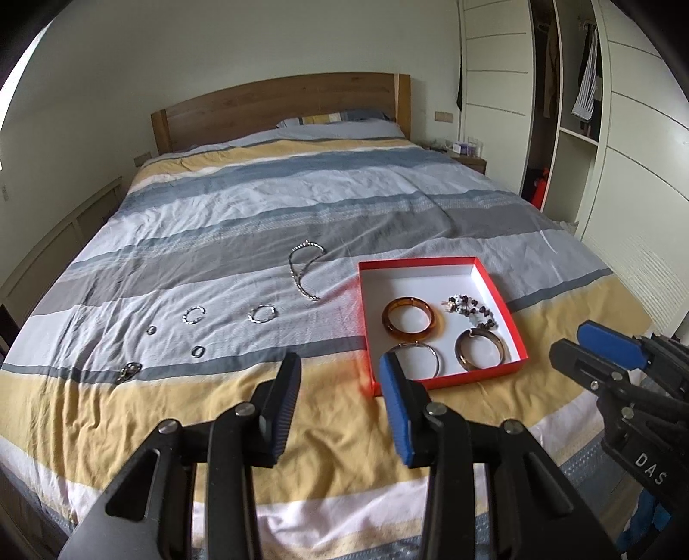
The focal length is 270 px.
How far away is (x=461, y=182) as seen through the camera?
795 millimetres

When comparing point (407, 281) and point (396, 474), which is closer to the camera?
point (396, 474)

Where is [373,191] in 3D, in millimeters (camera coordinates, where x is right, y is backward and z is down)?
(93, -723, -284)

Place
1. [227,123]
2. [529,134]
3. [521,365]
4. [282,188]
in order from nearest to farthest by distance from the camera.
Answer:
[521,365]
[282,188]
[529,134]
[227,123]

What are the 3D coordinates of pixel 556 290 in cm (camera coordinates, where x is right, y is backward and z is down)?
(40.7, -37.8, 0.0)

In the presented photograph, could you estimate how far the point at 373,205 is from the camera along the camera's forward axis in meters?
0.649

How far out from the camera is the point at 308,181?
0.845m

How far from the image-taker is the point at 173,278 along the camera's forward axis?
1.512ft

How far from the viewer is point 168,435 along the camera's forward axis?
0.197 ft

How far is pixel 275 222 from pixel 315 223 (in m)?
0.102

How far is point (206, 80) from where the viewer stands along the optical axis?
1.199 meters

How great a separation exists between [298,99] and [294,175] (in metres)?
1.001

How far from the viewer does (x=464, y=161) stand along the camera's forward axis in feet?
5.187

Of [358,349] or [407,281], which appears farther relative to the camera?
[407,281]

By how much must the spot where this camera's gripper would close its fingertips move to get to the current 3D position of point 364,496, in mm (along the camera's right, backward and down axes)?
(23, -66, 163)

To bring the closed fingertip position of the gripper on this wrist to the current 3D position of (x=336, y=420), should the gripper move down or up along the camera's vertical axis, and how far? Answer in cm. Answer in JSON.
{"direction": "down", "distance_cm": 10.6}

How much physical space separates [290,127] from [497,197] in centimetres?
128.7

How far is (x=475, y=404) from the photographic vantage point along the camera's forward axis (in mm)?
262

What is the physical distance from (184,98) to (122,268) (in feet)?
5.136

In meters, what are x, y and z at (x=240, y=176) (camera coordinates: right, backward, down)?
(-0.416, -0.977, -0.474)

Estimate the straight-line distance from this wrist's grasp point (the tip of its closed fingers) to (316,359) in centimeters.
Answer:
20.1

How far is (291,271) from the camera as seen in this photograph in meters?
0.461

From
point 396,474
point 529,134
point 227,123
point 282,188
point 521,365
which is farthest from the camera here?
point 227,123

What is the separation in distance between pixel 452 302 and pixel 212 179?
1.097m

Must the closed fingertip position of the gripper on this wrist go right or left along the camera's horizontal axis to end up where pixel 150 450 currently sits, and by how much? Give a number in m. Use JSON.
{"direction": "left", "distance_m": 0.056}

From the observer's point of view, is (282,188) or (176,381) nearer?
(176,381)

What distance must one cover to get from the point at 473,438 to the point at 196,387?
1.070 feet
